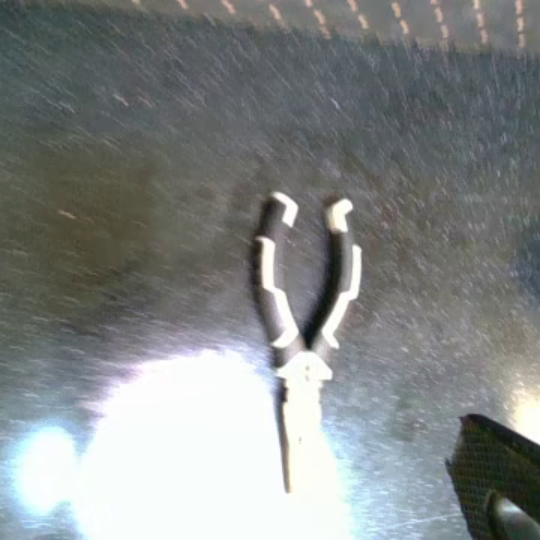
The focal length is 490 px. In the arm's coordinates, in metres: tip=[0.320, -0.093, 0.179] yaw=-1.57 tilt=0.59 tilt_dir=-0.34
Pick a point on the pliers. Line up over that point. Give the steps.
Pliers: at (303, 369)
Where the gripper would land: (143, 363)
Error right in the picture ≈ 0.089 m
Error up in the picture ≈ -0.001 m
Picture right, in the arm's axes = (cos(yaw), sin(yaw)) = (cos(-1.57), sin(-1.57)) = (0.001, -1.000)
Picture up, in the arm's axes = (-sin(yaw), cos(yaw)) = (1.000, 0.001)
Move = error right × picture right + error up × picture up = 0.089 × (0.001, -1.000) + (-0.001) × (1.000, 0.001) = (-0.001, -0.089) m
Goal = tip + move = (0.320, -0.093) + (-0.001, -0.089) = (0.319, -0.182) m
Length of the move = √((-0.001)² + (-0.089)²) = 0.089 m
Already lined up (within 0.02 m)? 0.089 ≥ 0.02, so no
